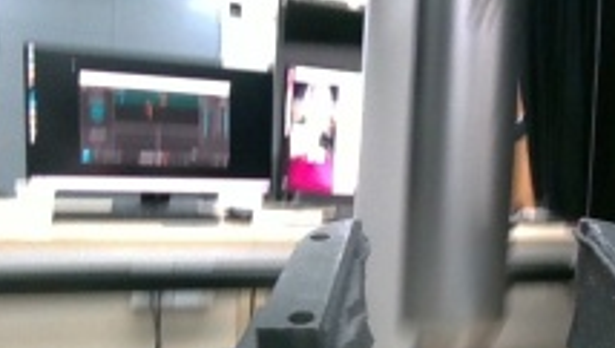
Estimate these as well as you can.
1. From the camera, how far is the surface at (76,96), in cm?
Maybe 165.9 centimetres.
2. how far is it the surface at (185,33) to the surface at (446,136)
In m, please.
It's about 4.519 metres.
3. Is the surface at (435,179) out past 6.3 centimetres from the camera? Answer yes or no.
Yes
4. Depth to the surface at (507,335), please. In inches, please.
The camera is 67.4 inches from the surface at (507,335).
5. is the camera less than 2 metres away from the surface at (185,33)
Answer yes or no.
No
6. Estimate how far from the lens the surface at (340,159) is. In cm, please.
Estimated at 180.7 centimetres.
